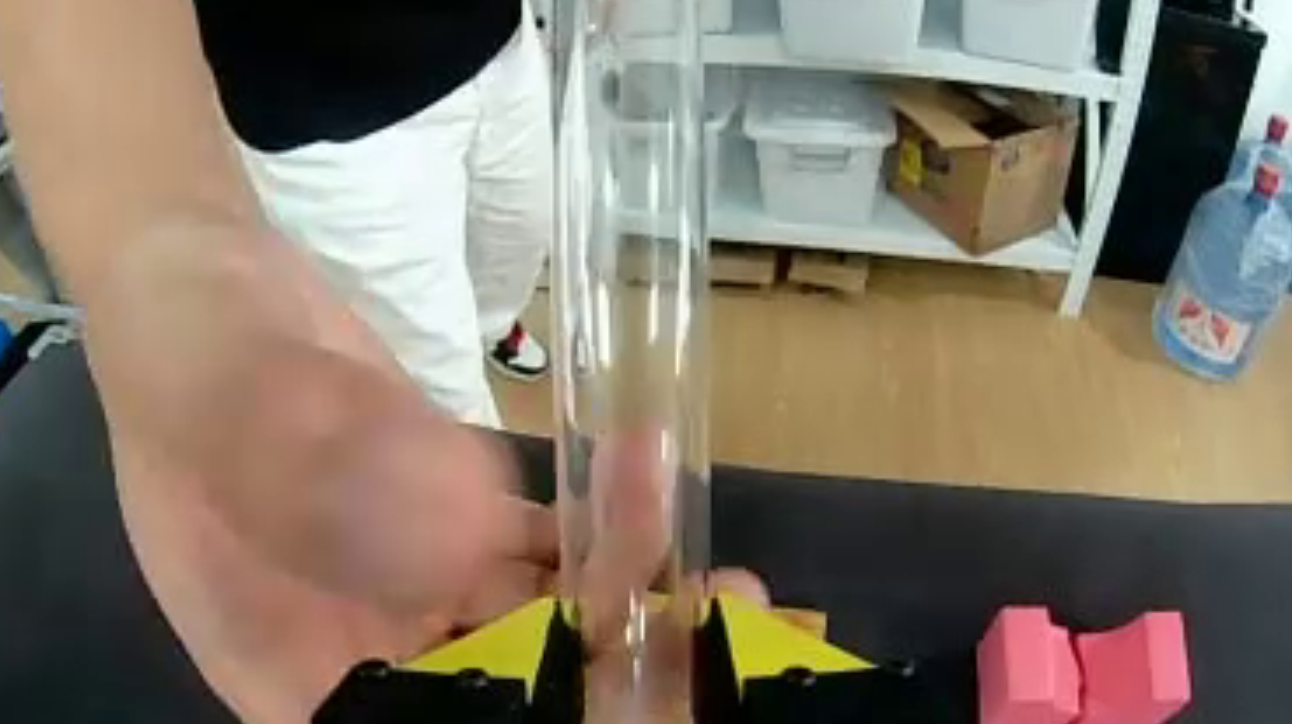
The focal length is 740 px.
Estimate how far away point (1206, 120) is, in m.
1.26
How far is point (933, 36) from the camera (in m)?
1.25
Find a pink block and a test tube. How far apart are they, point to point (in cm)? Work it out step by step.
Pink block: at (1027, 666), depth ≈ 23.5 cm
Test tube: at (628, 274), depth ≈ 9.6 cm
Difference across the image ≈ 19.4 cm
Depth difference = 23.5 − 9.6 = 13.9 cm
Total distance = √(difference across the image² + depth difference²) = √(19.4² + 13.9²) = 23.9 cm
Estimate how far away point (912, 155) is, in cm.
148.3
